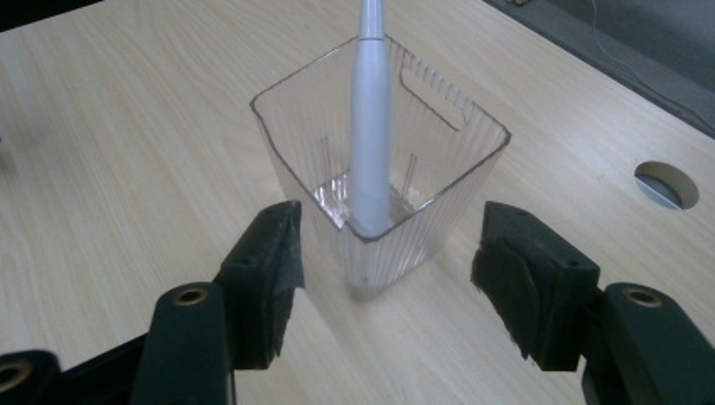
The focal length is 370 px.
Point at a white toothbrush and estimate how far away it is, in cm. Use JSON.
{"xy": [368, 127], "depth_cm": 20.4}
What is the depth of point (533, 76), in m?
0.37
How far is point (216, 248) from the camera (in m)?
0.27
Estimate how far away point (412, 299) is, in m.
0.25
